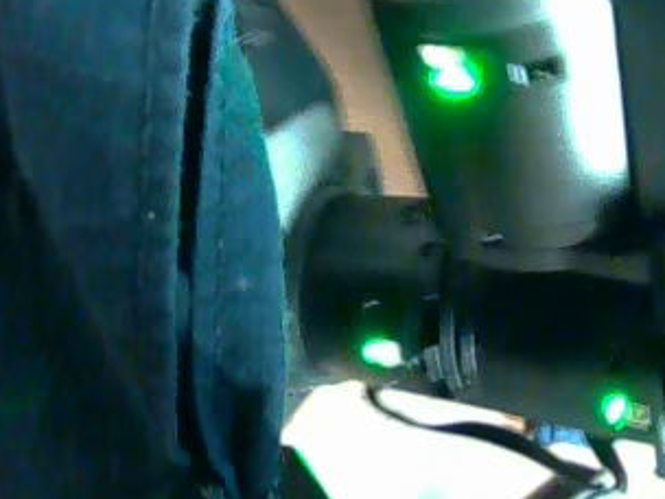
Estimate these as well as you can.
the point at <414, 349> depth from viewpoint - 0.176 meters.
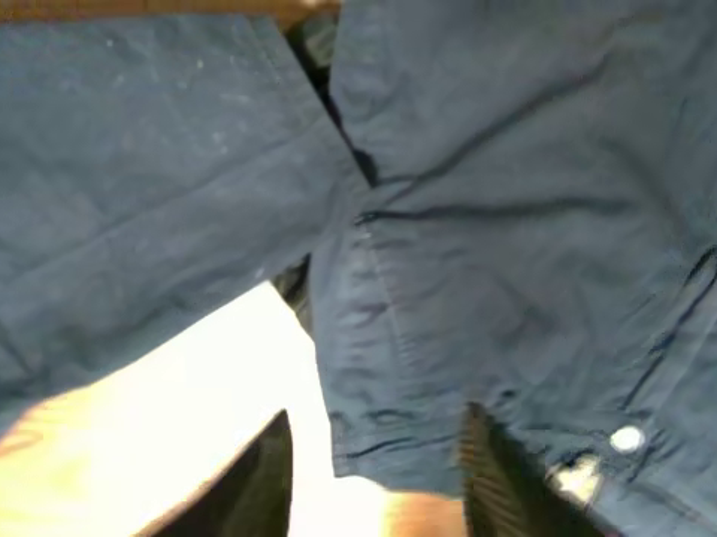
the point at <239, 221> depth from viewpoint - 0.325 meters.
